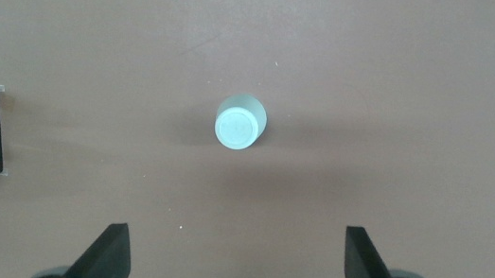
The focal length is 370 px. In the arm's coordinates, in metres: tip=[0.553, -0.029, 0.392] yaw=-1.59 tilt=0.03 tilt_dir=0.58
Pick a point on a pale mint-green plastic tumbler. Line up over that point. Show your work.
Pale mint-green plastic tumbler: pixel (239, 123)
Spot straight below the gripper: (260, 123)
Error right in the picture: about -0.025 m
Error up in the picture: about 0.005 m
Picture right, in the arm's axes = (cos(yaw), sin(yaw)) = (cos(-1.59), sin(-1.59)) = (-0.019, -1.000)
Picture up, in the arm's axes = (-sin(yaw), cos(yaw)) = (1.000, -0.019)
Move = error right * picture right + error up * picture up = -0.025 * (-0.019, -1.000) + 0.005 * (1.000, -0.019) = (0.005, 0.025) m
Goal = tip + move = (0.553, -0.029) + (0.005, 0.025) = (0.558, -0.004) m
Distance to move = sqrt(0.005^2 + 0.025^2) = 0.025 m
Lined up to begin with (within 0.02 m)? 0.025 >= 0.02, so no
